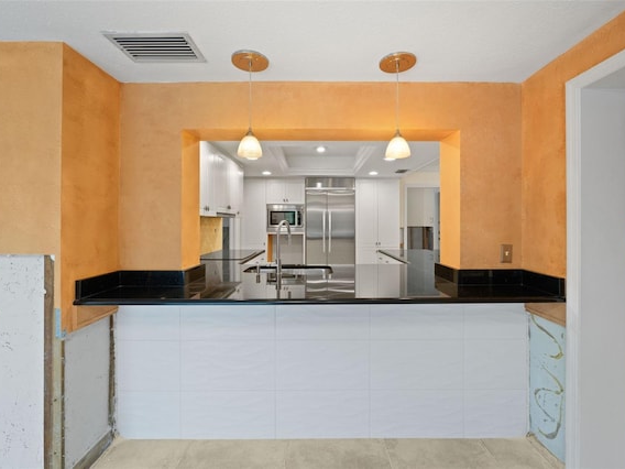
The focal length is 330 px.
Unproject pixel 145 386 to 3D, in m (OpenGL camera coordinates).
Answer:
(-1.05, -0.96, -2.13)

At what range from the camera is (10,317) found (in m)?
1.70

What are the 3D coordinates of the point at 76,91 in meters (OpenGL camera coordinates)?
(-1.23, 0.74, -1.76)

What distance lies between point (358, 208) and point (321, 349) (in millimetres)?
3798

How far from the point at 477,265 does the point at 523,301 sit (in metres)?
0.44

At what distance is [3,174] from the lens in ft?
5.44

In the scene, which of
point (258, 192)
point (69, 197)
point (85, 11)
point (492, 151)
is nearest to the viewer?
point (85, 11)

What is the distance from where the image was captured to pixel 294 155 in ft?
16.5

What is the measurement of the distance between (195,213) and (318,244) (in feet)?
10.9

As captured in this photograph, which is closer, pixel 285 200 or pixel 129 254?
pixel 129 254

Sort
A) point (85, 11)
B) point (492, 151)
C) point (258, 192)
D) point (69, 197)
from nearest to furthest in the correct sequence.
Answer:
point (85, 11)
point (69, 197)
point (492, 151)
point (258, 192)

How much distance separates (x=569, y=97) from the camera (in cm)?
168

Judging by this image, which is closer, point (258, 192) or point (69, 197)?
point (69, 197)

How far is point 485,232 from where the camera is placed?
6.93ft

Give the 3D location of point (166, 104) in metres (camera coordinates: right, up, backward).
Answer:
(-0.92, 0.82, -2.13)

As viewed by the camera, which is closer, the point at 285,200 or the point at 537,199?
the point at 537,199

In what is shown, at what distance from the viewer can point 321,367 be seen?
2.12 metres

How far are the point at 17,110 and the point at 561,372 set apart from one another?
3135 millimetres

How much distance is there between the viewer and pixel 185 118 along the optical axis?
213 cm

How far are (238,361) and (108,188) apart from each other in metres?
1.31

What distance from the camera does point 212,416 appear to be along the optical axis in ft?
6.95

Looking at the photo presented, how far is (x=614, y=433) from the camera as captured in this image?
1.67 metres

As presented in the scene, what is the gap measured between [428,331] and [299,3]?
1.91m
